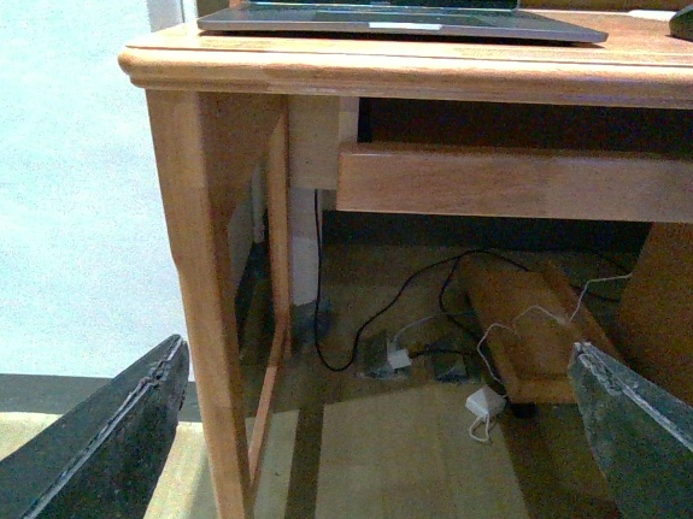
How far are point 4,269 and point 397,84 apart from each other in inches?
27.83

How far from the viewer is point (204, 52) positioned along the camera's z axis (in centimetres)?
29.1

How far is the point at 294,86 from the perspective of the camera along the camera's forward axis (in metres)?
0.295

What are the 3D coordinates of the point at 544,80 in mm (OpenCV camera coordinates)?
(120, -109, 293)

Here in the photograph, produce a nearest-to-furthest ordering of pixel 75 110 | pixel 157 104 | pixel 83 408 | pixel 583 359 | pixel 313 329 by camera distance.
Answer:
pixel 83 408 → pixel 583 359 → pixel 157 104 → pixel 75 110 → pixel 313 329

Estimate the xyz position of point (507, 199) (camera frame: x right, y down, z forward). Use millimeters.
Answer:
(114, -42, 341)

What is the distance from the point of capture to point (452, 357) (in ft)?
3.673

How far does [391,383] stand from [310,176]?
48.9 cm

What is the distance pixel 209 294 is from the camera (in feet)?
1.333

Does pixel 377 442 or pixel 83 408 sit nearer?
pixel 83 408

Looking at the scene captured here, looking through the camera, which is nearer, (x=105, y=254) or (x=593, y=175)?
(x=593, y=175)

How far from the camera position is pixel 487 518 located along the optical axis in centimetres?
81.2

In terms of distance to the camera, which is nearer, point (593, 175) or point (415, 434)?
point (593, 175)

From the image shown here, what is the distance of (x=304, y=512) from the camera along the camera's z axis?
31.46 inches

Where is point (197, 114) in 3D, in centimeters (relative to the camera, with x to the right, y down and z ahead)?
(-10.0, -9.6, 31.7)

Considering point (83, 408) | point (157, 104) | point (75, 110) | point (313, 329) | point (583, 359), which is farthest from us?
point (313, 329)

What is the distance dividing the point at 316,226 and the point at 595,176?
2.193 feet

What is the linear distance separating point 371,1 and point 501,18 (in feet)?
0.510

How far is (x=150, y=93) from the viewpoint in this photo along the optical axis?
0.305 metres

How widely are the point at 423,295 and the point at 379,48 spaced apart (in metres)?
1.051

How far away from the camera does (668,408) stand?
78mm

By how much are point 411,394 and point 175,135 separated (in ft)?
2.732

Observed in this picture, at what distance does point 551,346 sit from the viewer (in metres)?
1.070
